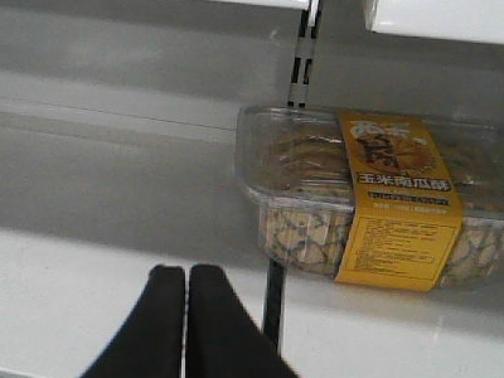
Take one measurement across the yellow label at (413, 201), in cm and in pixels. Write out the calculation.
Actual span ≈ 7.2 cm
Endpoints: (356, 200), (459, 202)
Span in the image = √((459 - 356)² + (202 - 200)²) = 103 px
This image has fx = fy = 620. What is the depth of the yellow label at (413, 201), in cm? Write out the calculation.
Distance = focal length · actual span / span in the image = 620 · 7.2 / 103 = 43.3 cm
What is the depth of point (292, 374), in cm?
8.1
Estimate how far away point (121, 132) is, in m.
0.700
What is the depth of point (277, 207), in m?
0.460
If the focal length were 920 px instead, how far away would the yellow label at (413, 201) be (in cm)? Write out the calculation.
Distance = focal length · actual span / span in the image = 920 · 7.2 / 103 = 64.3 cm
